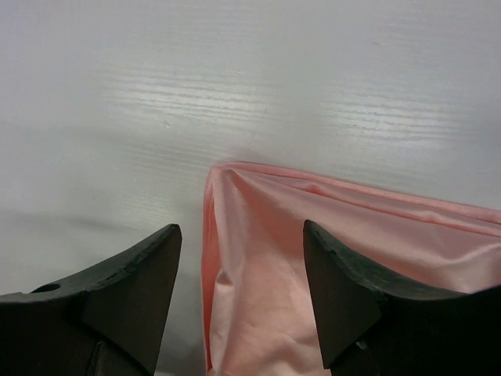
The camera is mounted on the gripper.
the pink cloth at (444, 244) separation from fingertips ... 17 centimeters
